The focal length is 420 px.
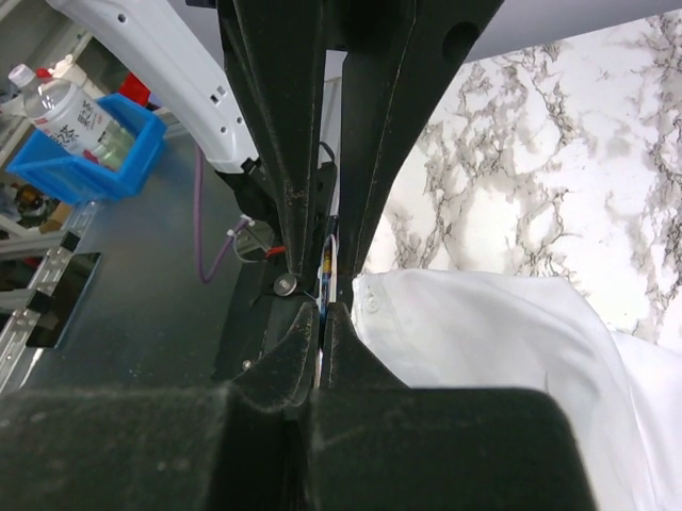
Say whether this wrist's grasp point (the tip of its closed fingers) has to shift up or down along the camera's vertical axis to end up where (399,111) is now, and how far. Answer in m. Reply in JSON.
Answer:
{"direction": "up", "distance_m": 0.056}

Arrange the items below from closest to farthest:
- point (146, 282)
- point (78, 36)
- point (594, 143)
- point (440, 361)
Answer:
point (440, 361), point (594, 143), point (146, 282), point (78, 36)

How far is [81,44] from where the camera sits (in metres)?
2.06

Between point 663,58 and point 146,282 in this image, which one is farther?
point 146,282

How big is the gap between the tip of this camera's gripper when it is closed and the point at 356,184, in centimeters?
5.0

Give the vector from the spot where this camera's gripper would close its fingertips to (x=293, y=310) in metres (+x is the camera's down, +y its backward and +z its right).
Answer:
(0.040, -0.329, -0.051)

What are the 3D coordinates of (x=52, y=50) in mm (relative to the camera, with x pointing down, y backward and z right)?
(-1026, -2045, -1440)

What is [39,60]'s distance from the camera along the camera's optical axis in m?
2.02

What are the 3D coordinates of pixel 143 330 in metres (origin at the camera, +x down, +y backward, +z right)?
(0.098, -0.557, -0.269)

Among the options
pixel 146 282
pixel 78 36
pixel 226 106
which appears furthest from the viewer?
pixel 78 36

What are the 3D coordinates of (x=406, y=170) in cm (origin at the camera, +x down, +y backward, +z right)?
(-10.8, -52.2, 7.8)

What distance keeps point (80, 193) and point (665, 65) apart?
0.89m

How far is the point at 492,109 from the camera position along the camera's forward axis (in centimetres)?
51.9

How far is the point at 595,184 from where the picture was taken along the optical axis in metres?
0.41

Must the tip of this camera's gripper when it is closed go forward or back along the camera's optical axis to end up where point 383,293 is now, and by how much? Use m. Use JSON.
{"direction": "forward", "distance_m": 0.116}

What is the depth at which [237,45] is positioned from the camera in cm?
12.0

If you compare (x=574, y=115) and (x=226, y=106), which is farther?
(x=574, y=115)

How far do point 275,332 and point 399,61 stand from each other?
40.8cm

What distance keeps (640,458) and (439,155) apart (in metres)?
0.37

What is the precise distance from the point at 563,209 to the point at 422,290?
0.23 m

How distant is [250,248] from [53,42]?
2275 mm

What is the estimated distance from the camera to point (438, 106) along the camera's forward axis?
21.95 inches

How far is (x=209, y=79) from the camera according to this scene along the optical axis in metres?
0.36

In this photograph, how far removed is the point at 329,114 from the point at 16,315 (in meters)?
0.61

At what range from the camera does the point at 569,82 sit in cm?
49.2

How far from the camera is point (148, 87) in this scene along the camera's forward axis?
0.35 meters

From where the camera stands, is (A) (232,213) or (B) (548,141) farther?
(A) (232,213)
